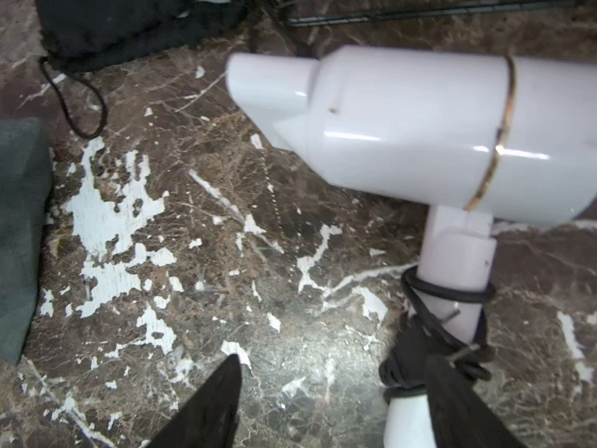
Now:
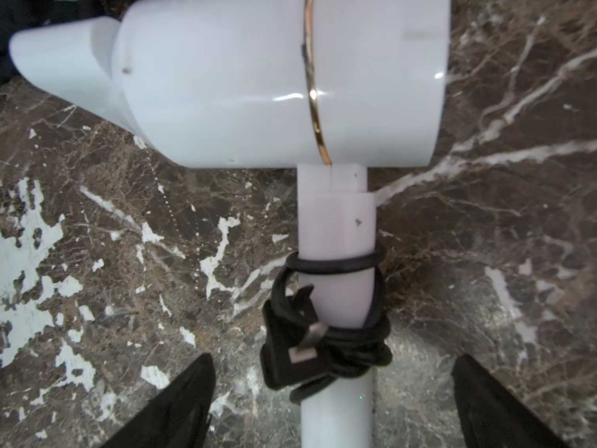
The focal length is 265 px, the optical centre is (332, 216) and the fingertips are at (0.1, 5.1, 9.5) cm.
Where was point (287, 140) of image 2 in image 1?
[446, 186]
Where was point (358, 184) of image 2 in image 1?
[488, 231]
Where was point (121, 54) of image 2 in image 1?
[332, 96]
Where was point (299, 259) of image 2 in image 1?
[423, 281]
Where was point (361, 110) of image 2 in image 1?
[527, 182]
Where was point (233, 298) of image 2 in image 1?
[323, 296]
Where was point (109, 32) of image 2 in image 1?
[315, 69]
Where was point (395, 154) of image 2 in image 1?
[531, 216]
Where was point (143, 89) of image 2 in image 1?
[343, 126]
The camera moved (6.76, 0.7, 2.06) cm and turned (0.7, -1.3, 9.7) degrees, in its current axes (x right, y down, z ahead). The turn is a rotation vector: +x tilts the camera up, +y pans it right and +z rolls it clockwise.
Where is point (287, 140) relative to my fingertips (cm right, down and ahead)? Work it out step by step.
In image 1: (446, 186)
Lens distortion: small
Corrected for the turn = (446, 186) rotated by (-0.7, 1.3, -9.7) degrees = (446, 170)
Parallax in x = 446 - 287 = 159 px
Pixels from centre = 446 - 332 = 114 px
Depth = (focal length * move right - pixels from centre * move ahead) / parallax = (265 * 6.76 - 114 * 2.06) / 159 = (1791.4 - 234.84) / 159 = 1556.56 / 159 = 9.8 cm
Right of the camera = (x - centre x) * depth / focal length = (287 - 332) * 9.8 / 265 = -1.7 cm
Down from the camera = (y - centre y) * depth / focal length = (140 - 216) * 9.8 / 265 = -2.8 cm
Offset = (right, down, depth) - fingertips = (-1.7, -2.8, 9.8) - (0.1, 5.1, 9.5) = (-1.8, -7.9, 0.3) cm
Between the fingers? no
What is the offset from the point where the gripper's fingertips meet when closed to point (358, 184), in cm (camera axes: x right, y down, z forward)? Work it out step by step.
In image 1: (488, 231)
Lens distortion: small
Corrected for the turn = (488, 231) rotated by (-0.7, 1.3, -9.7) degrees = (497, 207)
Parallax in x = 497 - 358 = 139 px
Pixels from centre = 497 - 332 = 165 px
Depth = (focal length * move right - pixels from centre * move ahead) / parallax = (265 * 6.76 - 165 * 2.06) / 139 = (1791.4 - 339.9) / 139 = 1451.5 / 139 = 10.4 cm
Right of the camera = (x - centre x) * depth / focal length = (358 - 332) * 10.4 / 265 = 1.0 cm
Down from the camera = (y - centre y) * depth / focal length = (184 - 216) * 10.4 / 265 = -1.3 cm
Offset = (right, down, depth) - fingertips = (1.0, -1.3, 10.4) - (0.1, 5.1, 9.5) = (0.9, -6.4, 0.9) cm
Between the fingers? no
